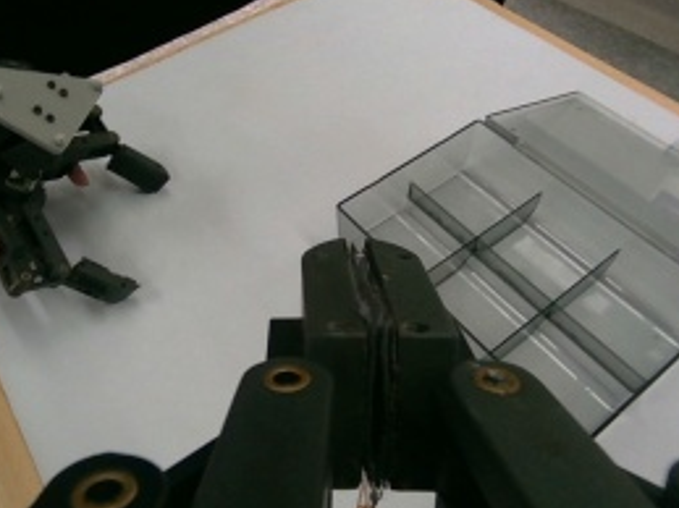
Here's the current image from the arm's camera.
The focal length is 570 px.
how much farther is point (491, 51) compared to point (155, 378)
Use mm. 179 mm.
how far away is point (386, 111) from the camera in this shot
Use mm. 465 mm.
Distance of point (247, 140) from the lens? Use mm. 447 mm.
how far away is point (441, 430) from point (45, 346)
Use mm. 333 mm.
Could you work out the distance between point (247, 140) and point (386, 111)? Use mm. 115 mm.
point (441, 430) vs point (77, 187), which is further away Point (77, 187).
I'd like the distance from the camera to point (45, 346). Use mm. 343 mm.
